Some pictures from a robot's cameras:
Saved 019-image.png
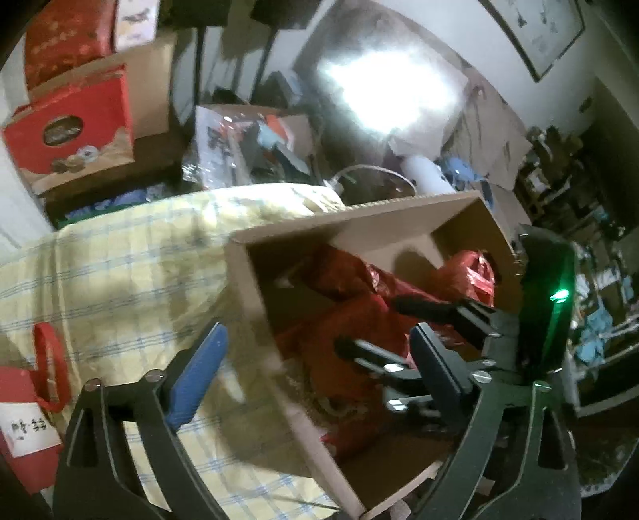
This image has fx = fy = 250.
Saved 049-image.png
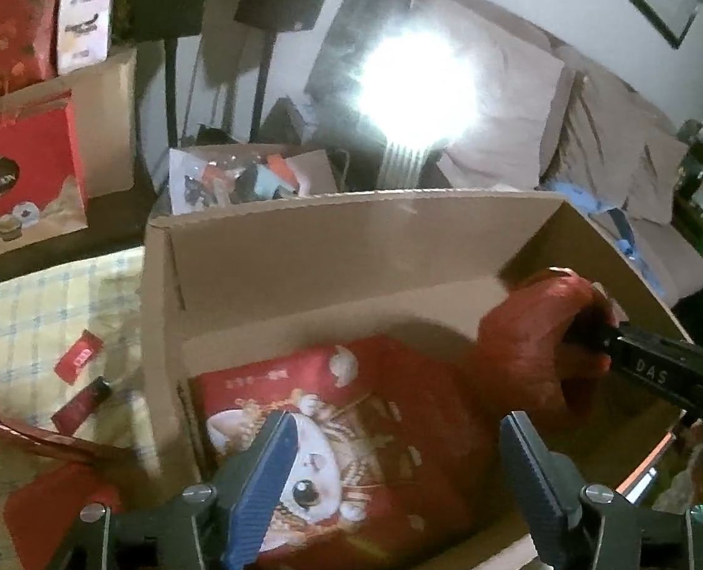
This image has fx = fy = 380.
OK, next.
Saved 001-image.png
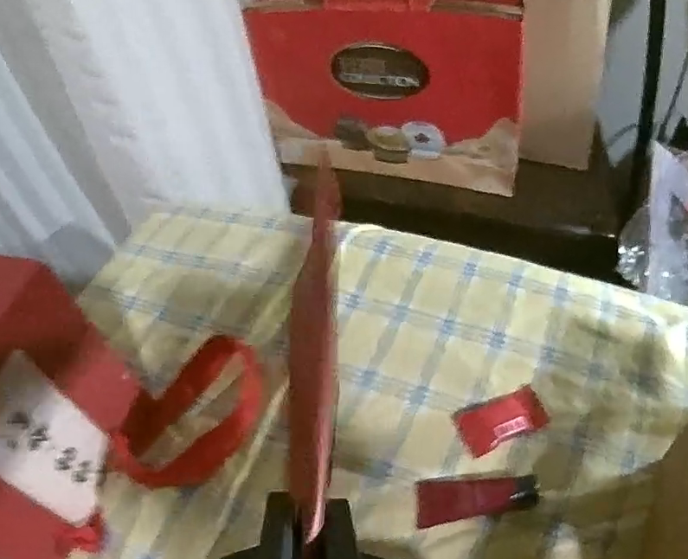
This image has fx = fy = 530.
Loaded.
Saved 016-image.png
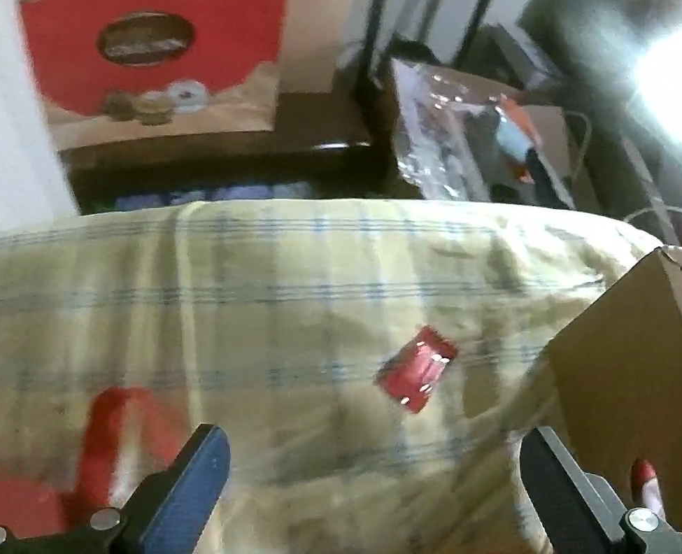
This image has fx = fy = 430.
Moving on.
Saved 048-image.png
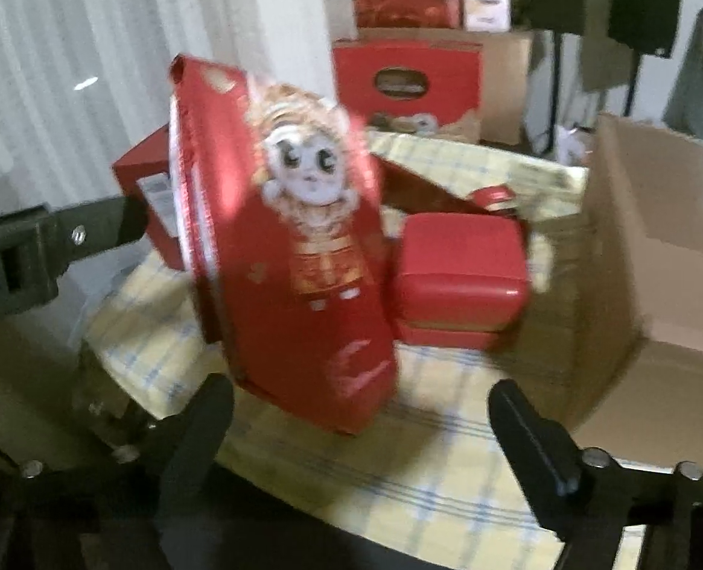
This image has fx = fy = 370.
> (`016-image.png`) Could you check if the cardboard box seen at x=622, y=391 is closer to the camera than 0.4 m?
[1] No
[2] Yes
2
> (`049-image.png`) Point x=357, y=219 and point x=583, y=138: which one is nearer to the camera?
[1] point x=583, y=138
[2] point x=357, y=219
2
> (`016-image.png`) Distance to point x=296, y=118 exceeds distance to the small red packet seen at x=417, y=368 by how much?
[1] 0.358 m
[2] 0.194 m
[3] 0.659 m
1
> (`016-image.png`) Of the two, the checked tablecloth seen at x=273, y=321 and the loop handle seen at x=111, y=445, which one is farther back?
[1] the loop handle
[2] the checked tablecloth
2
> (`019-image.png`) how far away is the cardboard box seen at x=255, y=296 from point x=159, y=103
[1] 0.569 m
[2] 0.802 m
1
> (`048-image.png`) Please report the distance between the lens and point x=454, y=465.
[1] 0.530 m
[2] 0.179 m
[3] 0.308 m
2
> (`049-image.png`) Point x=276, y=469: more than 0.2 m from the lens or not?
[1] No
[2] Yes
1
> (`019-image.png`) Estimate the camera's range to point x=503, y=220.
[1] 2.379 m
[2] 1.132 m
2
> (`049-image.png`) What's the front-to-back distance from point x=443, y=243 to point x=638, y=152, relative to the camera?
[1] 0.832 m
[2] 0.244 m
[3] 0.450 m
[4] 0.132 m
1
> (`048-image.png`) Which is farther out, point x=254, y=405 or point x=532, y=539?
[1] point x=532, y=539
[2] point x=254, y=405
2
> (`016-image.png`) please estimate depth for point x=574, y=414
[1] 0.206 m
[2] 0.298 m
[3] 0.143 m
1
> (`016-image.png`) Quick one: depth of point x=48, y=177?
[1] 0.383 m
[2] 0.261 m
1
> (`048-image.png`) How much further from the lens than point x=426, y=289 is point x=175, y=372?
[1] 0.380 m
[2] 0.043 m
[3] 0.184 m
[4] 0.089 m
2
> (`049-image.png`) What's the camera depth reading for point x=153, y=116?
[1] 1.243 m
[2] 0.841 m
2
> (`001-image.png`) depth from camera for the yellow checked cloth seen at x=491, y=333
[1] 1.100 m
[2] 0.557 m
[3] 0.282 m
3
